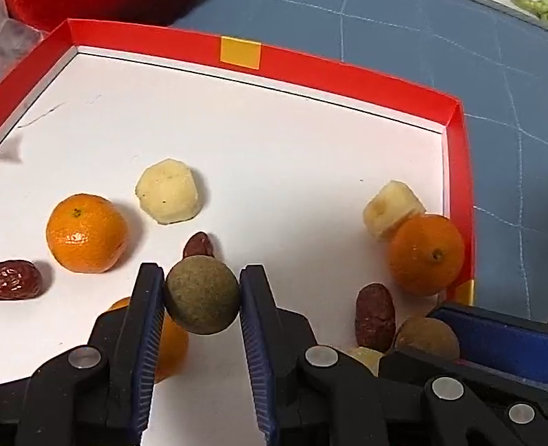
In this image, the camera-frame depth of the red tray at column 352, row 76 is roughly 23.8 centimeters.
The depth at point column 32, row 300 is 16.8 centimeters.
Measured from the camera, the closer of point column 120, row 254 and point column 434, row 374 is point column 434, row 374.
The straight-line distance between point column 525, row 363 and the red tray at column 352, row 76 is 18.3 centimeters.
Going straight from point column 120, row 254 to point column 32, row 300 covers 4.8 centimeters.
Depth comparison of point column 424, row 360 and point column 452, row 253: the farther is point column 452, row 253.
